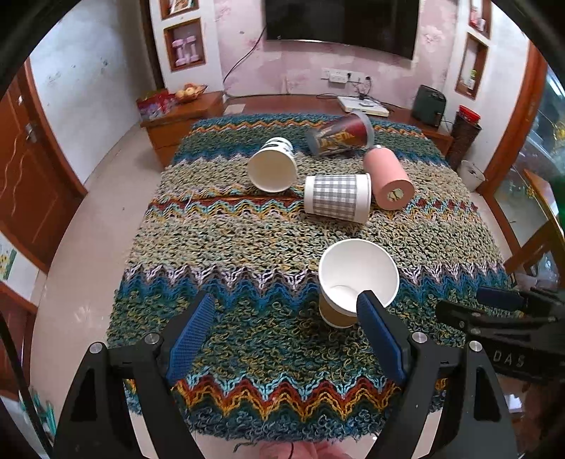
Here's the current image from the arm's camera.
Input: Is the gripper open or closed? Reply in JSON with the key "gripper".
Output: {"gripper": "open"}
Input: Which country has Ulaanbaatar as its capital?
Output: Mongolia
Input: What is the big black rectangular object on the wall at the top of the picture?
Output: A television
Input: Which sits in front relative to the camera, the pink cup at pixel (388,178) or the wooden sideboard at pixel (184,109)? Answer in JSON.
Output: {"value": "pink cup"}
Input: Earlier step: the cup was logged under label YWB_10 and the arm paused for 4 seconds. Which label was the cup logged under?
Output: YWB_10
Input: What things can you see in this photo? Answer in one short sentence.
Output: There are several cups and tumblers on a patterned cloth, a television, wooden furniture, a door and a black gripper.
